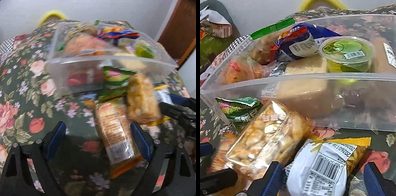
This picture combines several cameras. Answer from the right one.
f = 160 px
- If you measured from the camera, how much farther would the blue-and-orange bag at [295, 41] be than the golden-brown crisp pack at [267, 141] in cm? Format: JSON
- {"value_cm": 4.4}
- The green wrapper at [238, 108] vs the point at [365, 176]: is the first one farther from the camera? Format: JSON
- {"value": true}
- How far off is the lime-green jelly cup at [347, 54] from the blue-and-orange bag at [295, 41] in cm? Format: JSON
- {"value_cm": 6.4}
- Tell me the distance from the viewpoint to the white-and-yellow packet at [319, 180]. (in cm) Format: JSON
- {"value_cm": 9.9}
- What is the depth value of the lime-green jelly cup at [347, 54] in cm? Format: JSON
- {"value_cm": 14.2}
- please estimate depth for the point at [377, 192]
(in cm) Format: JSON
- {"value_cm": 6.7}
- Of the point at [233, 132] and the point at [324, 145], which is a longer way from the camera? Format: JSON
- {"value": "point at [233, 132]"}
